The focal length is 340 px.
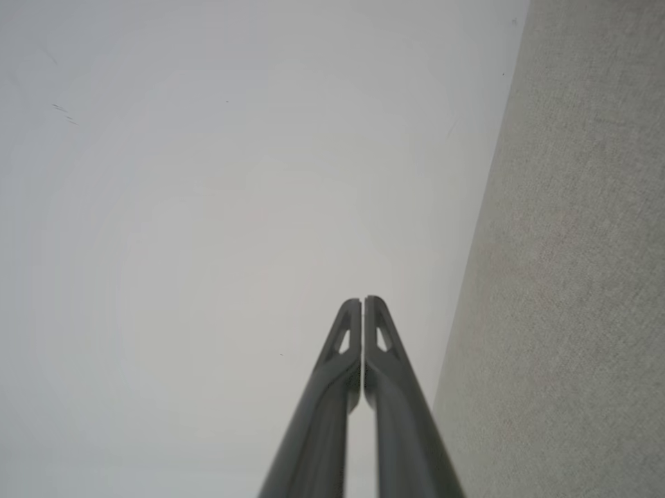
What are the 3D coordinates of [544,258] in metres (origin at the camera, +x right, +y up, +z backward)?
(0.155, -0.007, -0.240)

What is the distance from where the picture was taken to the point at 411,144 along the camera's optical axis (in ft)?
1.802

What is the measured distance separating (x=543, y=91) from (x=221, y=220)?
511 mm

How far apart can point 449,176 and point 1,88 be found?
706mm

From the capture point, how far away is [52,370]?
2.475 ft

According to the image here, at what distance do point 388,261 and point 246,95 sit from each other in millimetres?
370

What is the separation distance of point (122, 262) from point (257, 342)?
0.979ft

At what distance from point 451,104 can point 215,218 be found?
43.4cm

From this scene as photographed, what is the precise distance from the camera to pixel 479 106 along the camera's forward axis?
0.512 m

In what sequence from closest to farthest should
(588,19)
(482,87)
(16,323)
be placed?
(588,19), (482,87), (16,323)

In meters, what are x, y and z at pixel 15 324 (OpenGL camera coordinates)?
(-0.619, -0.148, -0.689)

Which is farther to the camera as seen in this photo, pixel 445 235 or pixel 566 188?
pixel 445 235

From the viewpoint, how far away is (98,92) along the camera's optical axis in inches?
20.46

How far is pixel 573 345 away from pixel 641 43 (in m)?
0.173

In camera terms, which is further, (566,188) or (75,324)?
(75,324)

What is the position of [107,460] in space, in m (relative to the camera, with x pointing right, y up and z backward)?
(-0.566, -0.532, -0.878)

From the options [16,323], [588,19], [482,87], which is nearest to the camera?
[588,19]

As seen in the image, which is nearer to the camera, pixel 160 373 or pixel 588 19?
pixel 588 19

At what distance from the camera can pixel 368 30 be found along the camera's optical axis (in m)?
0.481

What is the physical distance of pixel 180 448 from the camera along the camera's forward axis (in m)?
0.892

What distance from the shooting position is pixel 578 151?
20.8 centimetres

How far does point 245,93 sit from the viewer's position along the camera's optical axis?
0.518 metres

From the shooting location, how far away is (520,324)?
0.885 ft
